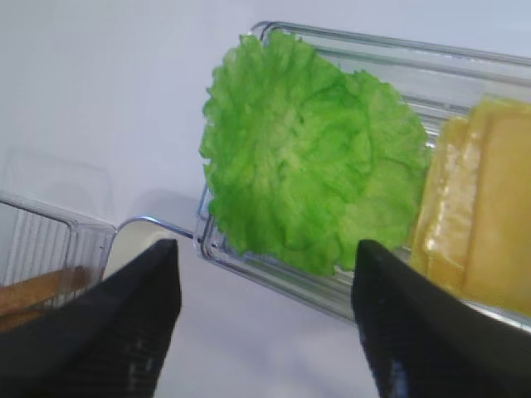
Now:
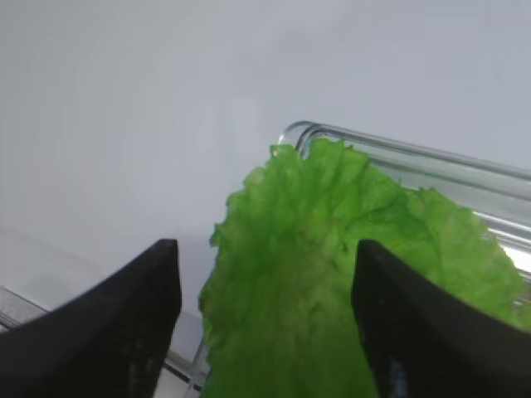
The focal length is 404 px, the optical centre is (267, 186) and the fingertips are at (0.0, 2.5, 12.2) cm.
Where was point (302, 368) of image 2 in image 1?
[276, 205]
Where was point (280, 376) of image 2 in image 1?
[260, 207]
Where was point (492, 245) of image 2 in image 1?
[405, 108]
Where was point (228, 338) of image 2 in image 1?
[223, 168]
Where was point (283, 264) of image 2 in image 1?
[256, 126]
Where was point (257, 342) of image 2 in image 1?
[242, 178]
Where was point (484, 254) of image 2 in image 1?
[400, 115]
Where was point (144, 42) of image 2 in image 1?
out of view
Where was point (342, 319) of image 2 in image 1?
[302, 170]
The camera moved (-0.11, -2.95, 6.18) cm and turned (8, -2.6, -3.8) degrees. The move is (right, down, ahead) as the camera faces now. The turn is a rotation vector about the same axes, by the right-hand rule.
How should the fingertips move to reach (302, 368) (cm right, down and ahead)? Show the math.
Match in image 1: (276, 205)
Lens distortion: small
With the camera's turn undone = (276, 205) rotated by (-8, 2.6, 3.8) degrees = (291, 264)
Shift in y = 264 - 368 = -104 px
Pixels from centre = 264 - 186 = 78 px
Depth = (focal length · move down - pixels from centre · move ahead) / shift = (404 · (-2.95) - 78 · 6.18) / (-104) = (-1191.8 - 482.04) / (-104) = -1673.84 / (-104) = 16.1 cm
Right of the camera = (x - centre x) · depth / focal length = (302 - 267) · 16.1 / 404 = 1.4 cm
Down from the camera = (y - centre y) · depth / focal length = (368 - 186) · 16.1 / 404 = 7.3 cm
From the fingertips = (right, down, depth) - fingertips = (1.4, 7.3, 16.1) - (0.0, 2.5, 12.2) = (1.4, 4.8, 3.9) cm
Between the fingers? no
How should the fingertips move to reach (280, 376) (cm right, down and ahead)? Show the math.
Match in image 1: (260, 207)
Lens distortion: small
With the camera's turn undone = (260, 207) rotated by (-8, 2.6, 3.8) degrees = (275, 264)
Shift in y = 264 - 376 = -112 px
Pixels from centre = 264 - 186 = 78 px
Depth = (focal length · move down - pixels from centre · move ahead) / shift = (404 · (-2.95) - 78 · 6.18) / (-112) = (-1191.8 - 482.04) / (-112) = -1673.84 / (-112) = 14.9 cm
Right of the camera = (x - centre x) · depth / focal length = (280 - 267) · 14.9 / 404 = 0.5 cm
Down from the camera = (y - centre y) · depth / focal length = (376 - 186) · 14.9 / 404 = 7.0 cm
From the fingertips = (right, down, depth) - fingertips = (0.5, 7.0, 14.9) - (0.0, 2.5, 12.2) = (0.5, 4.5, 2.7) cm
Between the fingers? no
